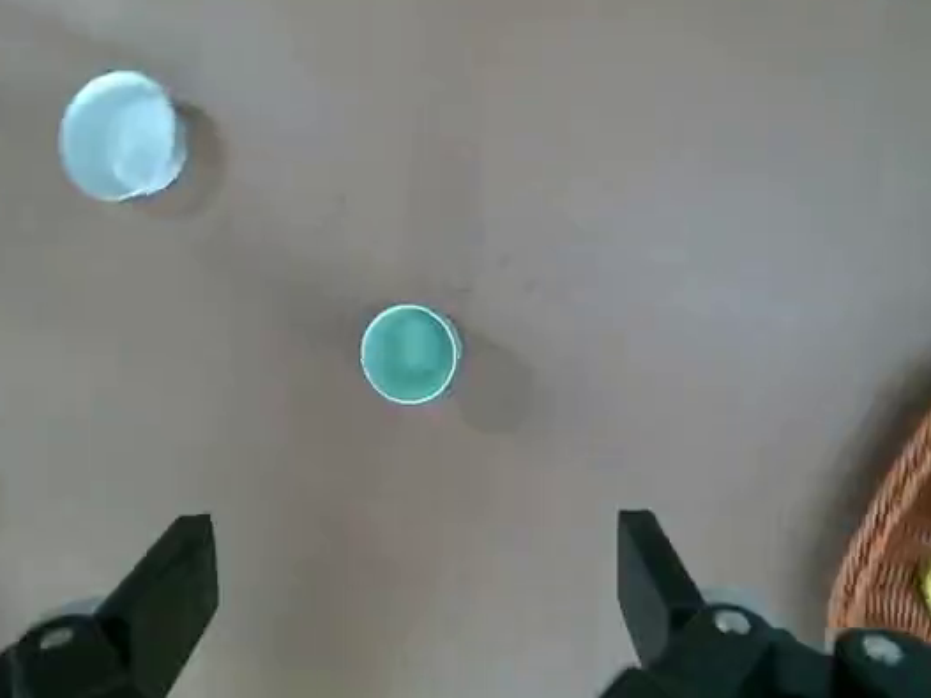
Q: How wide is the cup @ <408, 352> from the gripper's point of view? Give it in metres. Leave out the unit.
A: 0.083
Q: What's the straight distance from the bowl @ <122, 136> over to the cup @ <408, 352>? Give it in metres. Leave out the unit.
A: 0.359
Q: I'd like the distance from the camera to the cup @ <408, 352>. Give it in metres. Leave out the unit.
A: 0.599
